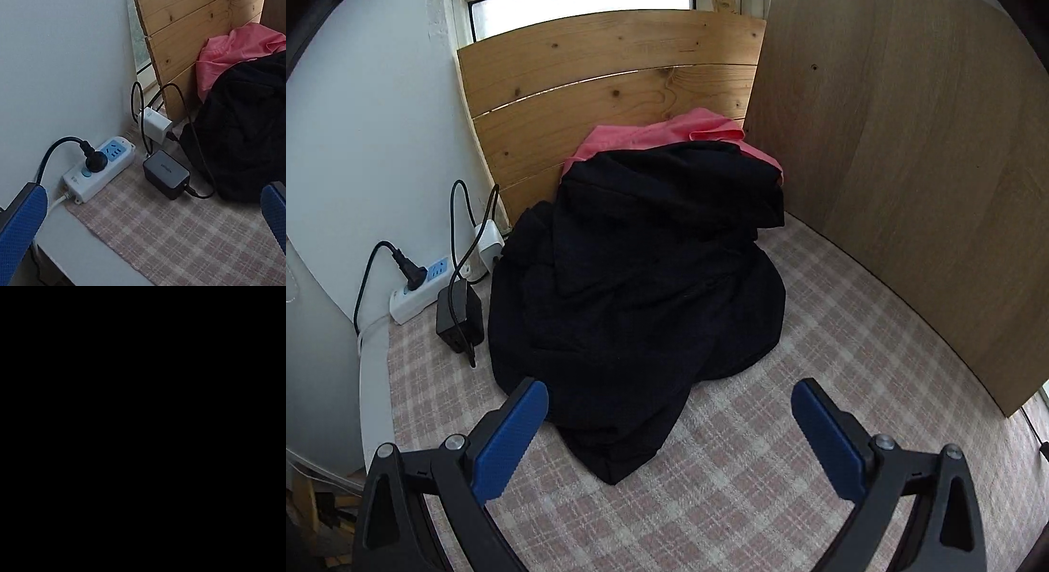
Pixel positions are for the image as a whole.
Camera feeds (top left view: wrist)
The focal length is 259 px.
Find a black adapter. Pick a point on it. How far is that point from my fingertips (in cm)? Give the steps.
Where the fingertips would meet: at (154, 172), depth ≈ 13.1 cm
Black adapter: at (166, 174), depth ≈ 35.3 cm
Ahead = object depth − fingertip depth = 35.3 − 13.1 = 22.2 cm
Right of the fingertips ≈ 1.7 cm
Down from the fingertips ≈ 6.2 cm
Distance = √(ahead² + right² + down²) = √(22.2² + 1.7² + 6.2²) = 23.1 cm
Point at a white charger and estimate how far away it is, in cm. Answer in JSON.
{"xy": [156, 125], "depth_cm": 40.7}
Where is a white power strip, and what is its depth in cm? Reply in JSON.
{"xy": [88, 187], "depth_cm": 35.5}
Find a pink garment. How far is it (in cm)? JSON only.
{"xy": [238, 54], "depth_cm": 42.5}
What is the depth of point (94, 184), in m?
0.36
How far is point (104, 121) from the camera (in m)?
0.40
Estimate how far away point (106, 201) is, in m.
0.36
